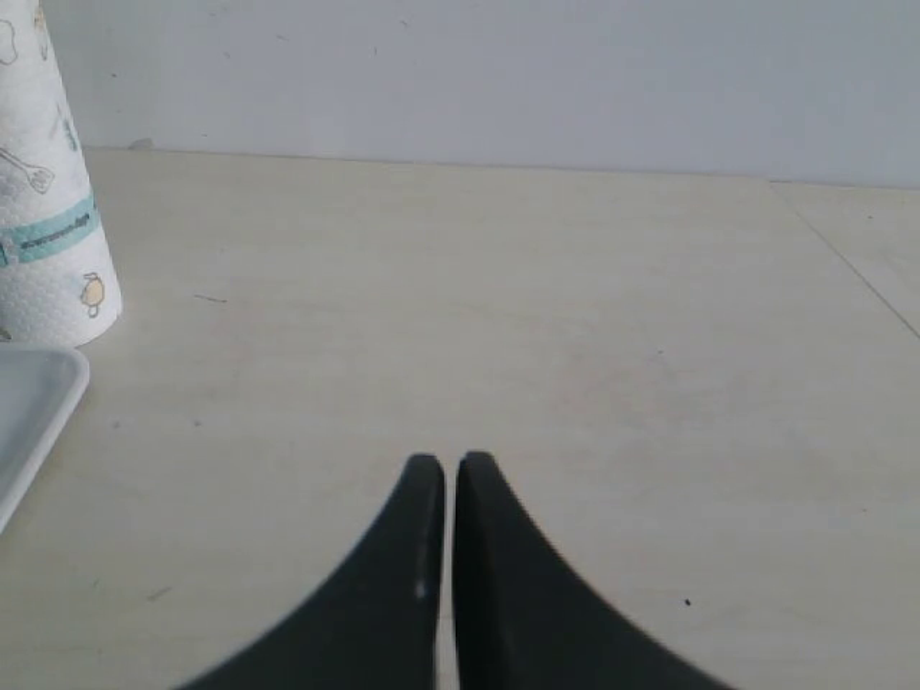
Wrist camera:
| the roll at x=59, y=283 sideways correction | 21.5 cm to the left. |
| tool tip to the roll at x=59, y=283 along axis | 27.5 cm. |
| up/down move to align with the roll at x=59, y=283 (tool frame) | 5.0 cm down. |
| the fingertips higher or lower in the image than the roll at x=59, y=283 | Lower. |
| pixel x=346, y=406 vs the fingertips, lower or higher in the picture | Higher. |
